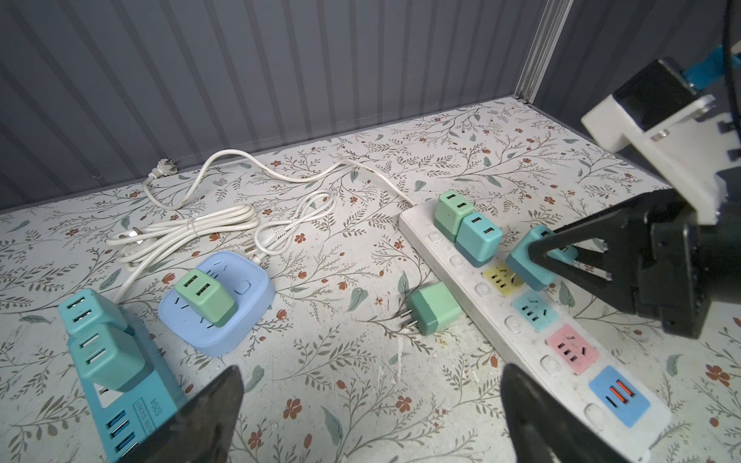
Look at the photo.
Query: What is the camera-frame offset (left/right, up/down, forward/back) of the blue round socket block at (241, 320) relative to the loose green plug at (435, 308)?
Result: Left: 205 mm; down: 10 mm; back: 5 mm.
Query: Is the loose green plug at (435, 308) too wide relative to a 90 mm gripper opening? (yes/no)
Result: No.
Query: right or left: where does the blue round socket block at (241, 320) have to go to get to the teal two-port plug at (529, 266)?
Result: Right.
